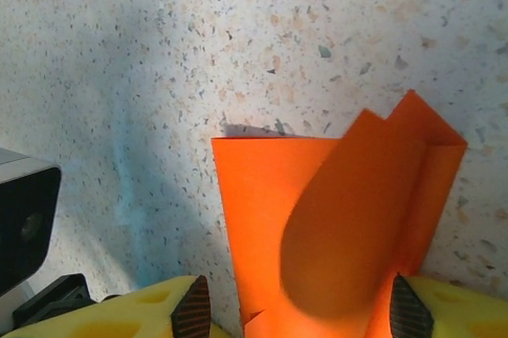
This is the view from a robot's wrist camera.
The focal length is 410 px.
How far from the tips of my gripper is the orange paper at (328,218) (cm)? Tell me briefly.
The fingertips are 2.0 centimeters from the orange paper at (328,218).
